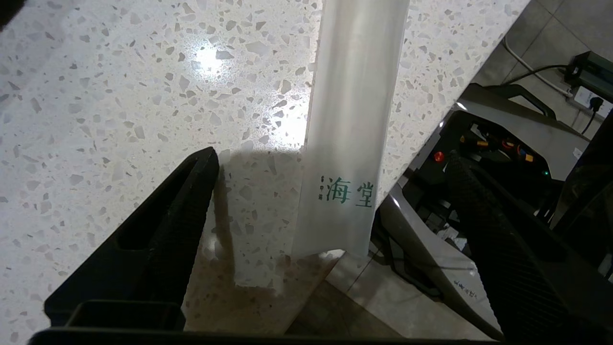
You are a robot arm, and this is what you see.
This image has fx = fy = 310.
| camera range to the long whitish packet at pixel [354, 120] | 4.5 inches |
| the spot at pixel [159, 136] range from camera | 5.0 inches |
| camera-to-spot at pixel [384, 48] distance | 4.5 inches |
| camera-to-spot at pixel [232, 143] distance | 5.1 inches |
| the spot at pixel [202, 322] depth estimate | 5.2 inches |
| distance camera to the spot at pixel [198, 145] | 5.1 inches |
